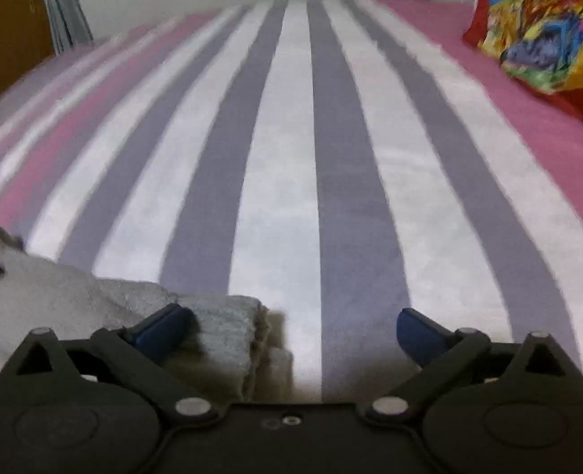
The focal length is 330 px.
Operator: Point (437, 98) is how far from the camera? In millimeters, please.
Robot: 322mm
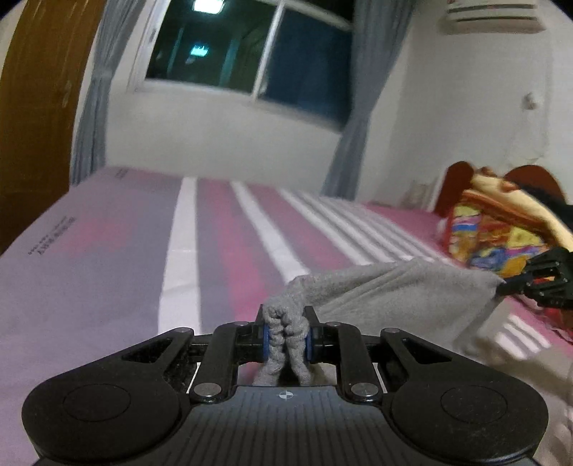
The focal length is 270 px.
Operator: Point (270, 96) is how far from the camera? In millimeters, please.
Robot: 1611mm
